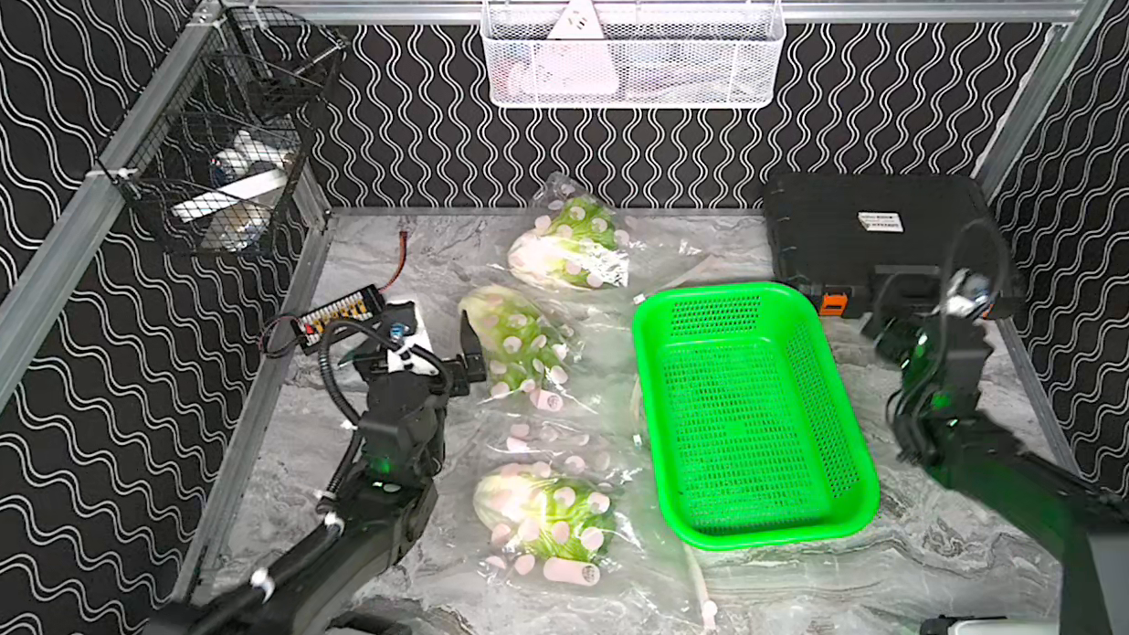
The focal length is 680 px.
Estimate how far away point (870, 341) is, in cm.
85.2
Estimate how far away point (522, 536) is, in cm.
78.3
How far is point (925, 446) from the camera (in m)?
0.673
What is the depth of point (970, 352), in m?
0.661
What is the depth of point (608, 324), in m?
1.062
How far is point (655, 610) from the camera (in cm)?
76.9
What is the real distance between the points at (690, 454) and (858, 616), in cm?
27.6
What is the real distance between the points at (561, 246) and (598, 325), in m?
0.140
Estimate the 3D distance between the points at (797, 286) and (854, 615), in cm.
44.5
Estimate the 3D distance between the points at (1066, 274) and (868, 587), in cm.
54.7
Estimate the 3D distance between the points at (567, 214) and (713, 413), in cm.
38.8
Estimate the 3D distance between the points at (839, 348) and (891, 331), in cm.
24.1
